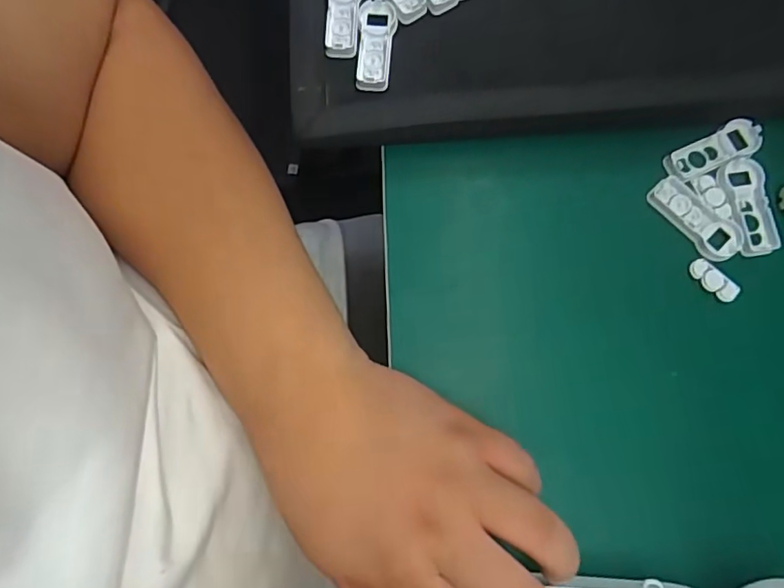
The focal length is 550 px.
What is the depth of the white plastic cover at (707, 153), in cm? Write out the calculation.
Opposite edges: (664, 168), (762, 130)
Real span ≈ 6.1 cm
Span in pixels = √((762 − 664)² + (168 − 130)²) = 105 px
Distance = focal length × real span / span in pixels = 550 × 6.1 / 105 = 32.0 cm
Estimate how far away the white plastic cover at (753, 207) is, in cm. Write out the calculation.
Opposite edges: (735, 158), (767, 254)
Real span ≈ 5.8 cm
Span in pixels = √((767 − 735)² + (254 − 158)²) = 101 px
Distance = focal length × real span / span in pixels = 550 × 5.8 / 101 = 31.6 cm
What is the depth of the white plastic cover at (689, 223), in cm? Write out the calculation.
Opposite edges: (658, 182), (733, 256)
Real span ≈ 6.0 cm
Span in pixels = √((733 − 658)² + (256 − 182)²) = 105 px
Distance = focal length × real span / span in pixels = 550 × 6.0 / 105 = 31.4 cm
